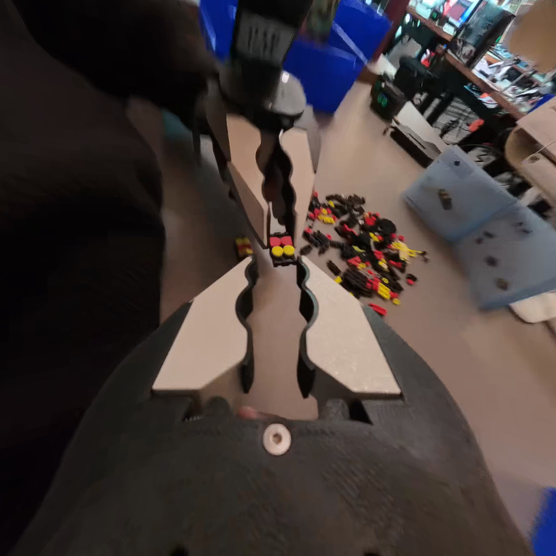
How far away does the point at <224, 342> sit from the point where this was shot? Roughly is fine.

Seen from the camera, the point at <224, 342> lies at a depth of 3 inches.

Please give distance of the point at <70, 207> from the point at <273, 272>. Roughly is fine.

The straight-line distance between the point at <70, 207> and the point at <273, 272> is 7 inches.

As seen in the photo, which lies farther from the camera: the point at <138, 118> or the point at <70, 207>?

In this photo, of the point at <138, 118> and the point at <70, 207>, the more distant one is the point at <138, 118>.

